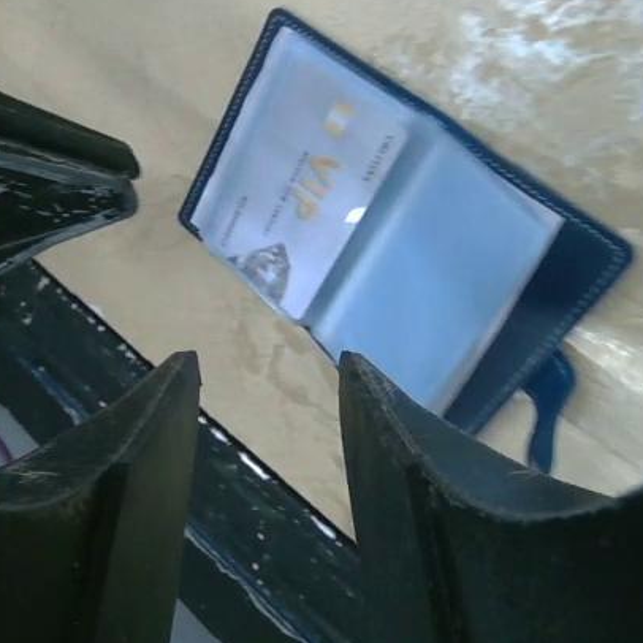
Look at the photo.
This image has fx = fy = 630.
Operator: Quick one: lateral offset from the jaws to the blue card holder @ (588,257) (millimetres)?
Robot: It's 99 millimetres to the right.
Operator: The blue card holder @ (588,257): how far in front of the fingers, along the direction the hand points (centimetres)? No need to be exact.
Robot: 5 centimetres from the fingertips.
